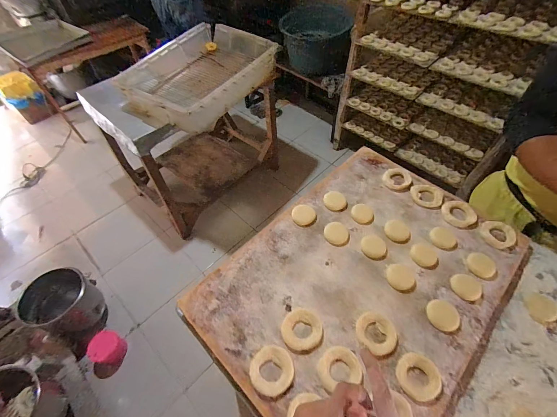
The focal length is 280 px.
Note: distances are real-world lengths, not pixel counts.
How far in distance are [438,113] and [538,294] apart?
1.334 meters

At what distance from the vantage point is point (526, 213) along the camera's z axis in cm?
68.1

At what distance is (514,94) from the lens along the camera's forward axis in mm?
1185

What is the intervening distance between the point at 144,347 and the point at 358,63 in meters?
1.965

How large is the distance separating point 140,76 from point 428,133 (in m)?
1.586

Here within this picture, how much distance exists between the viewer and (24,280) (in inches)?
65.47

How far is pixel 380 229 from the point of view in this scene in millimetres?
606

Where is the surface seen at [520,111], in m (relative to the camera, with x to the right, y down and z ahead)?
(1.056, -0.423, 1.208)

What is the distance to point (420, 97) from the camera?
4.765 ft

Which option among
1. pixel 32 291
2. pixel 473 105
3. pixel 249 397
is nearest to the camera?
pixel 249 397

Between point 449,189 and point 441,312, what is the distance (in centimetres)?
140.2

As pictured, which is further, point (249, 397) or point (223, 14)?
point (223, 14)

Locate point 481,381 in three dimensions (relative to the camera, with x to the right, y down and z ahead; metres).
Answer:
(0.334, 0.286, 0.455)

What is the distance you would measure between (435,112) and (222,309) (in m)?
1.657

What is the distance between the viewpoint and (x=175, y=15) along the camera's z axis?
77.93 inches

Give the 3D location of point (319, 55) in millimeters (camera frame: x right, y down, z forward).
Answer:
(292, -1080, 1955)

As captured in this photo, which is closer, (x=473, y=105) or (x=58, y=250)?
(x=473, y=105)

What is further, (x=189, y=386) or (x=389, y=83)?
(x=389, y=83)

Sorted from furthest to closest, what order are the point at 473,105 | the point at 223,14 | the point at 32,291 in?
the point at 223,14
the point at 473,105
the point at 32,291

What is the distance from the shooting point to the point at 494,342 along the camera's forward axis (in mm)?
492

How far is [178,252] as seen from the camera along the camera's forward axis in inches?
65.38

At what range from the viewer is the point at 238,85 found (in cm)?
122.4

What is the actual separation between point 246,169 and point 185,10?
4.056ft
